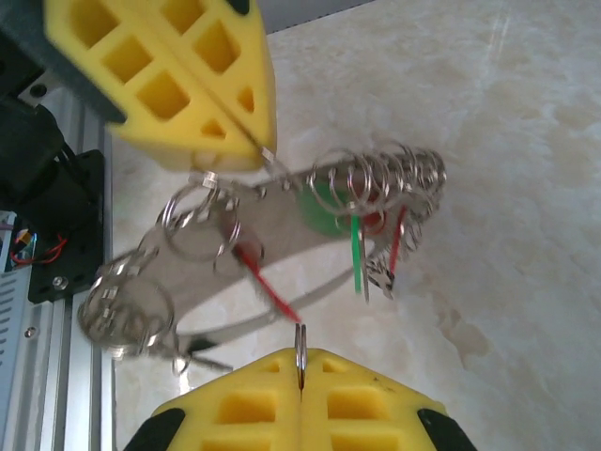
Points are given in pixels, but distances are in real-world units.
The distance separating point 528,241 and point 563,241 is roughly 1.1 inches.
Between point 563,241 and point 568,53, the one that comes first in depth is point 563,241.
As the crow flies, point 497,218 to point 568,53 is 10.8 inches.
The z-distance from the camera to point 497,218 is 13.2 inches.
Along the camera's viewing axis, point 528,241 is 12.5 inches out.
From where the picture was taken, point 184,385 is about 11.6 inches away.
